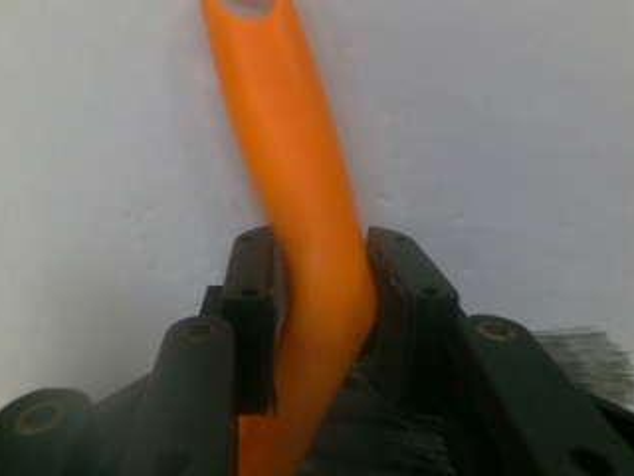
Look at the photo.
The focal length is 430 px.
- real distance pixel (220, 237) to pixel (58, 34): 0.081 metres
- real distance pixel (440, 363) to pixel (179, 34): 0.113 metres
- real distance pixel (625, 102) to pixel (609, 203): 0.029 metres
- pixel (179, 34) range from camera: 0.123 metres
